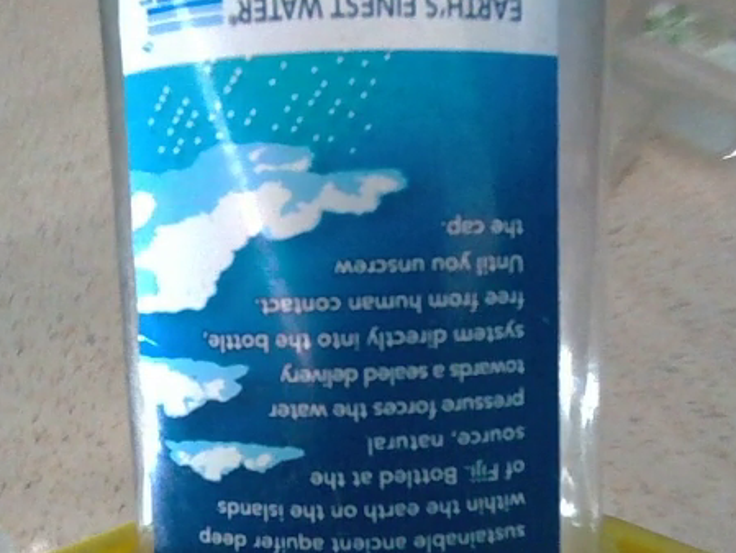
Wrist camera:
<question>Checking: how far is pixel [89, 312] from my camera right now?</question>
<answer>about 14.1 in</answer>
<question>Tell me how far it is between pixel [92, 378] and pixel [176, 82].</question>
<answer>about 12.6 in</answer>
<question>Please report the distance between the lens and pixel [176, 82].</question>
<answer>about 2.2 in</answer>
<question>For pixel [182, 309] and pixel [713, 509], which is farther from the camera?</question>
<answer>pixel [713, 509]</answer>
